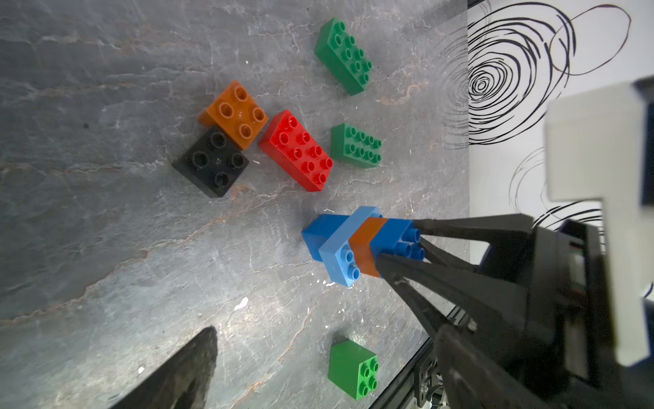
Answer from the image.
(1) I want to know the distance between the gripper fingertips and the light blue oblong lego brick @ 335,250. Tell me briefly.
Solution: approx 80mm
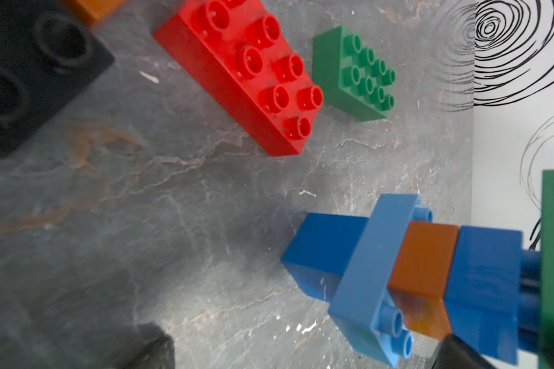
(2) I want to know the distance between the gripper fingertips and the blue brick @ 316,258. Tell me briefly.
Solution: approx 42mm
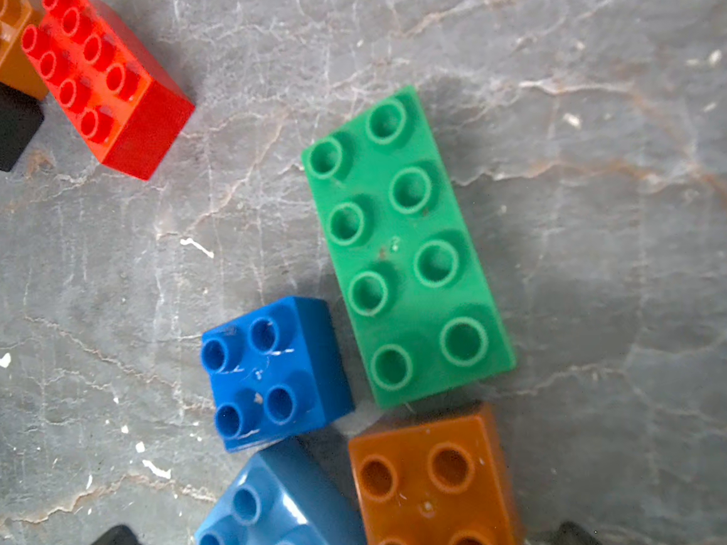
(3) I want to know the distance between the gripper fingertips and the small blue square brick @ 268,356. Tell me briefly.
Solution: approx 46mm
